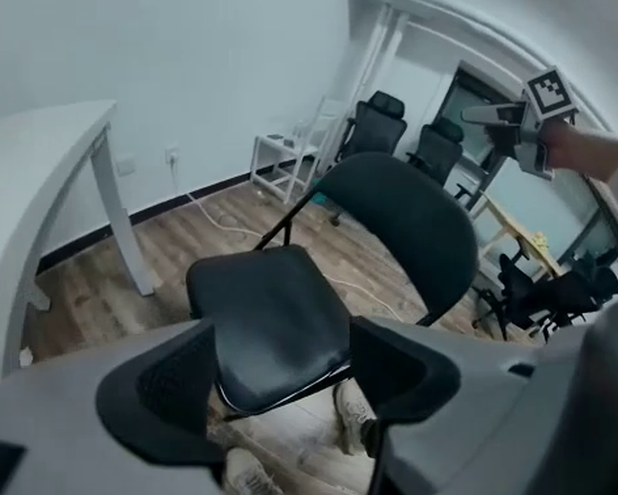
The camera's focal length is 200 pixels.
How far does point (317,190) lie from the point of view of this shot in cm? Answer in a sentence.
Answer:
The distance from the camera to point (317,190) is 55.3cm.
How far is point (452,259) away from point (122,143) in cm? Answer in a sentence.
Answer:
The real-world distance between point (452,259) and point (122,143) is approximately 122.3cm.
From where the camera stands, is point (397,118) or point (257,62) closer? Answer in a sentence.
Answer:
In this photo, of point (397,118) and point (257,62), the one closer to the camera is point (257,62).
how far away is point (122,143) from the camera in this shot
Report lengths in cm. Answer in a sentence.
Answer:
Looking through the camera, point (122,143) is about 57.4cm away.
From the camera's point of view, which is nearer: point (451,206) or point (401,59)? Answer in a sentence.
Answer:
Of point (451,206) and point (401,59), the camera is closer to point (451,206).
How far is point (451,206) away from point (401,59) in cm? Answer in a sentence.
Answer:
A straight line from point (451,206) to point (401,59) would be 226.5cm long.
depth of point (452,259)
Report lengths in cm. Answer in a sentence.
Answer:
As far as I can tell, point (452,259) is 35.0cm from the camera.
